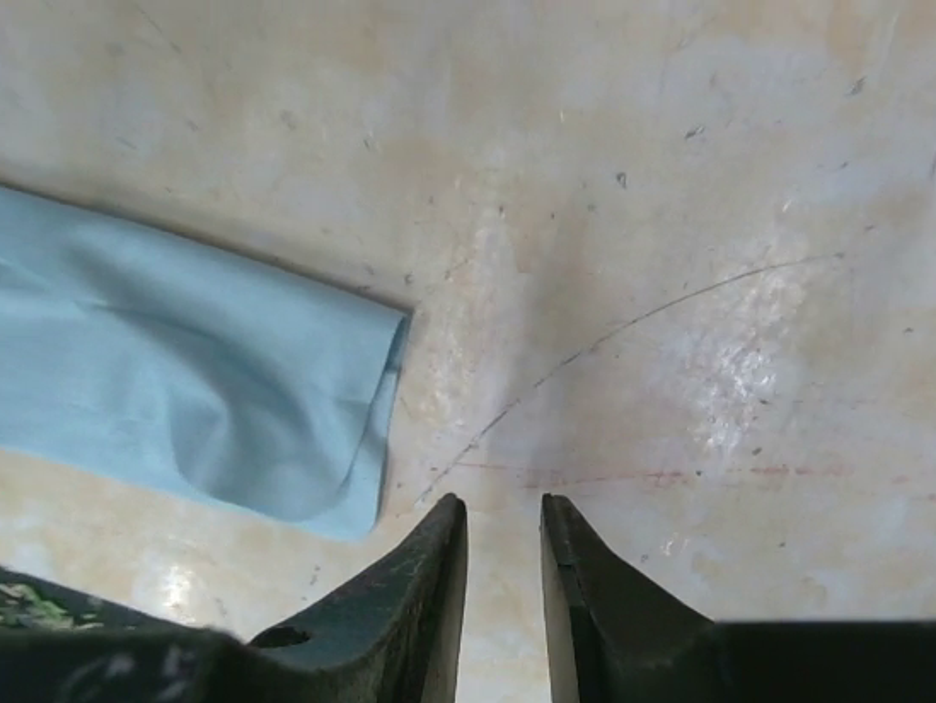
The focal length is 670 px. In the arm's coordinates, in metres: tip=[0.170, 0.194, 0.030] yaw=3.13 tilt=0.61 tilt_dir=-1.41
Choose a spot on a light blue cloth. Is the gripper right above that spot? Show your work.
Light blue cloth: pixel (150, 357)
Going straight down, the gripper lands at: (518, 470)
Offset right in the image ≈ -0.093 m
Offset up in the image ≈ 0.027 m
Image right, in the arm's axes = (cos(yaw), sin(yaw)) = (cos(3.13), sin(3.13)) = (-1.000, 0.012)
Image up, in the arm's axes = (-sin(yaw), cos(yaw)) = (-0.012, -1.000)
Move = offset right * image right + offset up * image up = -0.093 * (-1.000, 0.012) + 0.027 * (-0.012, -1.000) = (0.093, -0.028) m
New position = tip + move = (0.170, 0.194) + (0.093, -0.028) = (0.263, 0.166) m
Distance to move = sqrt(0.093^2 + (-0.028)^2) = 0.097 m
Lined up (within 0.02 m)? 0.097 >= 0.02, so no
